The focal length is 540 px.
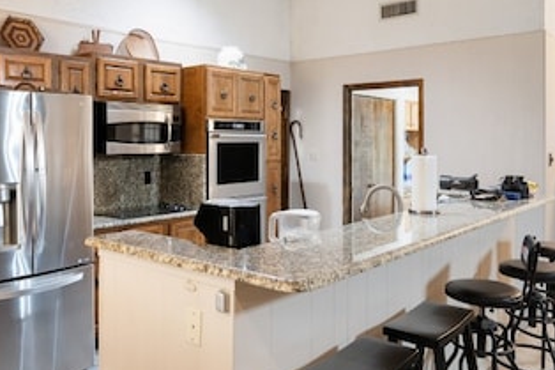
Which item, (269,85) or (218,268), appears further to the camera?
(269,85)

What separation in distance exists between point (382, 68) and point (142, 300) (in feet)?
14.8

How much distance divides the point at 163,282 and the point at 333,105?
4678mm

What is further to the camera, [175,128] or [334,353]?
[175,128]

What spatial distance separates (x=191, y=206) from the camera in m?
4.69

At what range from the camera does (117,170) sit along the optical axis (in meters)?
4.49

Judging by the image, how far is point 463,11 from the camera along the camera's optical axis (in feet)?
17.4

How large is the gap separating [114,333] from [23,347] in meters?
1.37

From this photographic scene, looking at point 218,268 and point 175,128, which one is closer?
point 218,268

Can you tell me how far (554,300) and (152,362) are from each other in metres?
2.93

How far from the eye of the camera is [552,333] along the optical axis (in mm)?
4613

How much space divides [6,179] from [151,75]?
1.71 m

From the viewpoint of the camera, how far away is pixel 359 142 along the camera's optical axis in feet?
21.3

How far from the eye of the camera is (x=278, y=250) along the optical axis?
2.02m

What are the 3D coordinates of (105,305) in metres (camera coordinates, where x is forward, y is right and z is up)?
(2.15, -0.69, -0.47)

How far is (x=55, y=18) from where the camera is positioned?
4127 millimetres

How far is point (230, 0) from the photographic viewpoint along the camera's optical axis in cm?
568

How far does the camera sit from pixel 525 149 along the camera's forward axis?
199 inches

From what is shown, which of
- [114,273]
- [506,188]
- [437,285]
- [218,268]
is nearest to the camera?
[218,268]

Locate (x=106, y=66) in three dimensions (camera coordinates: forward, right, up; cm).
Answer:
(405, -132, 92)

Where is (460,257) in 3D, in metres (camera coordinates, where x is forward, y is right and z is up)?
(3.35, 1.09, -0.43)

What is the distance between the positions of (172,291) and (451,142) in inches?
166

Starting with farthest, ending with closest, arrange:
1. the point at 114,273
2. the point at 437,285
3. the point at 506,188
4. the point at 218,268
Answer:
1. the point at 506,188
2. the point at 437,285
3. the point at 114,273
4. the point at 218,268
